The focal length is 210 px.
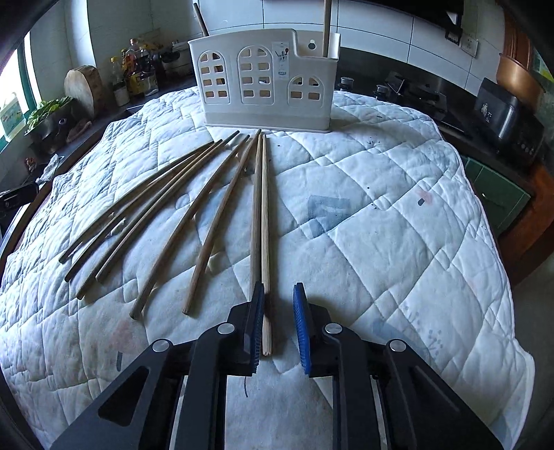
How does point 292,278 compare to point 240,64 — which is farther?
point 240,64

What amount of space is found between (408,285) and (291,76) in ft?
0.819

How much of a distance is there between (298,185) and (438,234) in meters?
0.145

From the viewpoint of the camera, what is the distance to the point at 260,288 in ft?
0.382

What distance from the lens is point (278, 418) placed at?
0.288ft

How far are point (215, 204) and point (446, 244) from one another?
216 mm

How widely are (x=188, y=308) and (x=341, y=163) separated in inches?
7.99

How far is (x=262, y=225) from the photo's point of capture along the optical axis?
0.535 feet

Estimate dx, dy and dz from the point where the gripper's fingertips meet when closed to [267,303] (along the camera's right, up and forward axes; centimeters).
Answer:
(-0.7, -0.7, 0.2)

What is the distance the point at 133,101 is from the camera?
1.966 feet

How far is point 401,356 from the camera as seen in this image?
2.26 inches

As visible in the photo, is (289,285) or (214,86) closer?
(289,285)

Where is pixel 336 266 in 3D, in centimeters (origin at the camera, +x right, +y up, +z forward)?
(4.2, -2.2, 14.5)

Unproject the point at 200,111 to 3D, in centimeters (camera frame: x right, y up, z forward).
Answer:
(-13.9, 22.7, 32.6)

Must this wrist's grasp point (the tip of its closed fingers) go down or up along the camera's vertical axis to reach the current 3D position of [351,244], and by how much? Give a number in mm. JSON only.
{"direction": "up", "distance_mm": 30}

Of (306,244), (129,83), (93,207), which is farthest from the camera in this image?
(129,83)

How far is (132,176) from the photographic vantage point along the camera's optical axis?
22.1 cm

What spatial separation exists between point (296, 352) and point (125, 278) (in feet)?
0.469

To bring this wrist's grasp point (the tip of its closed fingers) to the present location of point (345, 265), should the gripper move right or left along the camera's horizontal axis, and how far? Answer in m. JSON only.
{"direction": "right", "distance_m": 0.048}

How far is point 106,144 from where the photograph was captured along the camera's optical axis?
30.6 cm

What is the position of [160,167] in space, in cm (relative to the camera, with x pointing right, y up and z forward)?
(-14.2, 8.4, 22.5)

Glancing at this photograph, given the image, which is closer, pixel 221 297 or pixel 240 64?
pixel 221 297

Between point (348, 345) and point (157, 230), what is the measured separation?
170 millimetres

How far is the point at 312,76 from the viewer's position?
198 millimetres

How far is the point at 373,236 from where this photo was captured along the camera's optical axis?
6.26 inches

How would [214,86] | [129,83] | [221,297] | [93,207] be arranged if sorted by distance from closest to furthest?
1. [221,297]
2. [93,207]
3. [214,86]
4. [129,83]

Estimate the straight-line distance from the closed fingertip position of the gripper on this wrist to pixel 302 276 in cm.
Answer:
2.3
